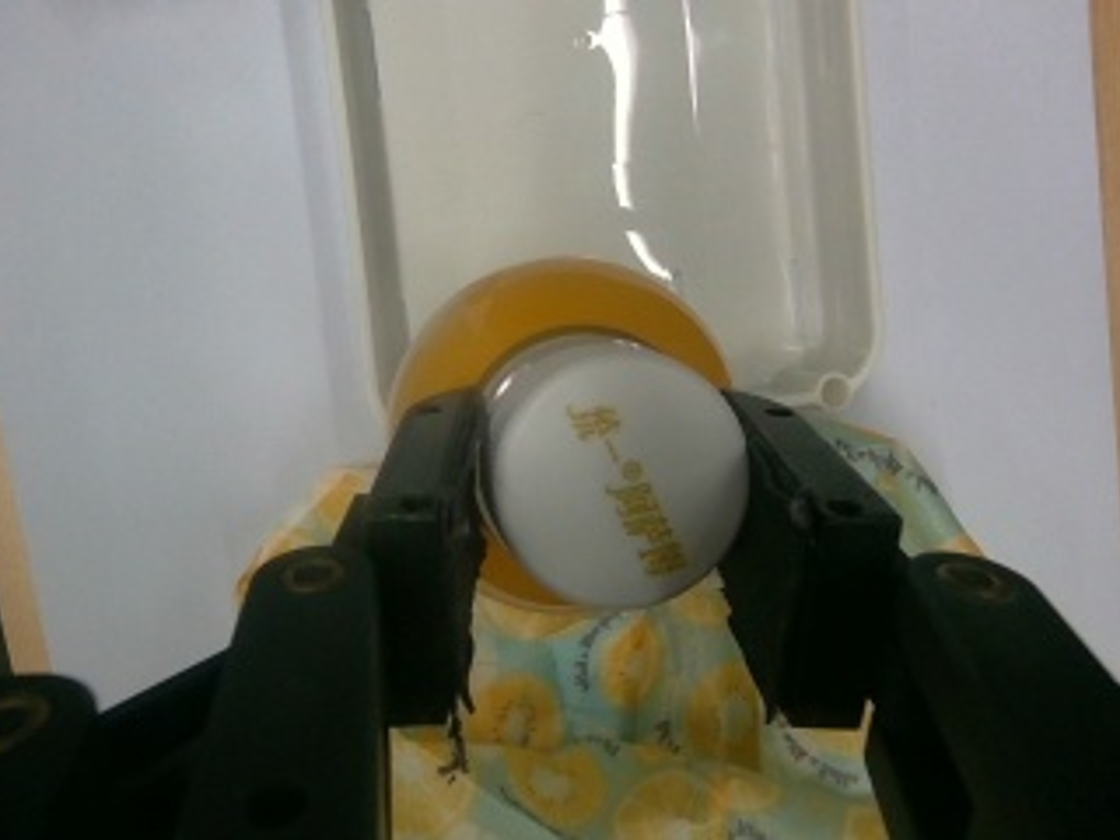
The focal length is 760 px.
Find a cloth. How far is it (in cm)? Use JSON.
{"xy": [628, 743], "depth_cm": 31.5}
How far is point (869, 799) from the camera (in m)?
0.28
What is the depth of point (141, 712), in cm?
6.4
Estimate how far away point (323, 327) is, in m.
0.31
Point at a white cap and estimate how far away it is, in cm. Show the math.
Pixel: (617, 460)
Edge pixels: (617, 341), (617, 607)
Size in the image = 607 - 341 = 266 px
True size: about 3.2 cm
Distance from the camera = focal length * true size / size in the image = 760 * 3.2 / 266 = 9.1 cm
